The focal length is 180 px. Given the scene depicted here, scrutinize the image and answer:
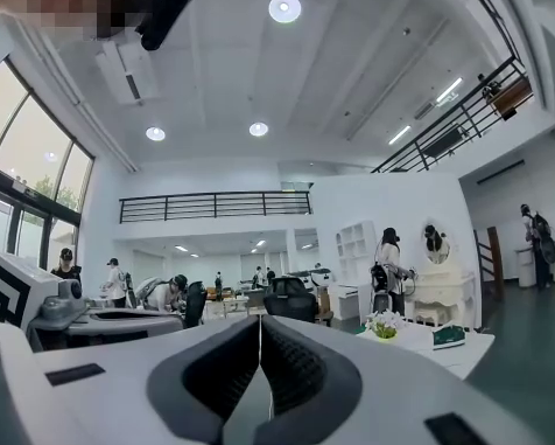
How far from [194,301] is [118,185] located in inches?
197.70

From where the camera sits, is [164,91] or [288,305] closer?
[288,305]

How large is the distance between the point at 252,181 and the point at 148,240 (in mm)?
3666

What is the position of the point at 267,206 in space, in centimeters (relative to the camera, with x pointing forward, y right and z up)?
(535.2, -30.1, 50.0)

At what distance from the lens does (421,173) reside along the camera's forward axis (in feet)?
7.295

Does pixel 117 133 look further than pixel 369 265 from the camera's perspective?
Yes

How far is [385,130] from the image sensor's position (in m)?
6.069

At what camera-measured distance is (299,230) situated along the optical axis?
17.931 feet

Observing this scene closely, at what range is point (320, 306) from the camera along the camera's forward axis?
3.910 metres

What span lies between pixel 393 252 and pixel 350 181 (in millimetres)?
2096

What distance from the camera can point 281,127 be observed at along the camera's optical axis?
5.953m

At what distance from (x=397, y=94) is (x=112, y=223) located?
31.533 ft

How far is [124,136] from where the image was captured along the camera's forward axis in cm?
409.4

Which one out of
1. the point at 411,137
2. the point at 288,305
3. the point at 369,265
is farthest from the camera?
the point at 411,137

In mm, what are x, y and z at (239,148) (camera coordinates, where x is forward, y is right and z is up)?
(5524, -1229, 2451)

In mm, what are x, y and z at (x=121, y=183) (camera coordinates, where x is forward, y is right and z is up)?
(4394, -4964, 1305)

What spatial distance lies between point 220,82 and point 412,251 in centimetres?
566.6

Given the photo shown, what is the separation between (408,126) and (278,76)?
17.036ft

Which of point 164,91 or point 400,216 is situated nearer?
point 400,216

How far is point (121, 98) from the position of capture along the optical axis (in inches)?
114.50

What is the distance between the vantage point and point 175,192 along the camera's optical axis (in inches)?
188.75

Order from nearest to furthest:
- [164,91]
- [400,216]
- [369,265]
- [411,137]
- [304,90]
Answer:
[400,216] < [369,265] < [164,91] < [304,90] < [411,137]

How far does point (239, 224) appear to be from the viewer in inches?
195.66
